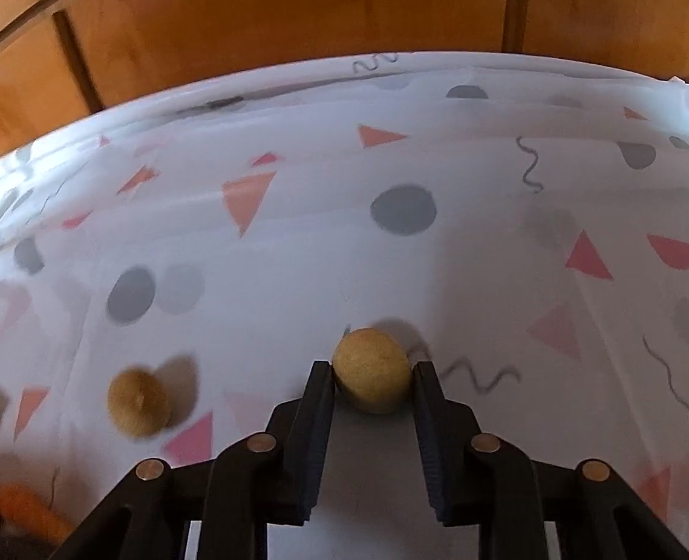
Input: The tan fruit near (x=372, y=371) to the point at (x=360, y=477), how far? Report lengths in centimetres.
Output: 3.6 centimetres.
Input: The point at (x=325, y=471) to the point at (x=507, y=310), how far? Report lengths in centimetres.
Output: 9.1 centimetres.
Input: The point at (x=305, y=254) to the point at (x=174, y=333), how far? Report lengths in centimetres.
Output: 6.8 centimetres.
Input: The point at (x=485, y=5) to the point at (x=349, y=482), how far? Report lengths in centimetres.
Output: 32.5 centimetres.
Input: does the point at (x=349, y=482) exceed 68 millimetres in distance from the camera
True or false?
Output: True.
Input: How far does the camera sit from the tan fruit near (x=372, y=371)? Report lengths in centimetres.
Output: 11.0 centimetres.
